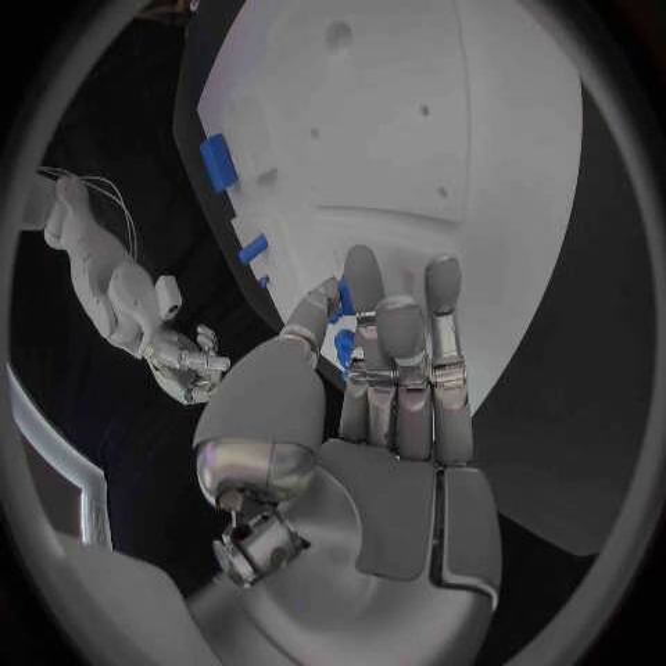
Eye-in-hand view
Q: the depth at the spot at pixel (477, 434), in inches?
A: 5.9 inches
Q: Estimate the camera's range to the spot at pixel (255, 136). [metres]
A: 0.120 metres
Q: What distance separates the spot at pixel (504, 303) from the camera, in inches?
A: 3.1 inches
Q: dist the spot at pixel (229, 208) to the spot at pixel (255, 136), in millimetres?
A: 209 millimetres
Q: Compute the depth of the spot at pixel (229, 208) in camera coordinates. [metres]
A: 0.282 metres
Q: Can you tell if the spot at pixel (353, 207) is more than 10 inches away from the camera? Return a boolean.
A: false
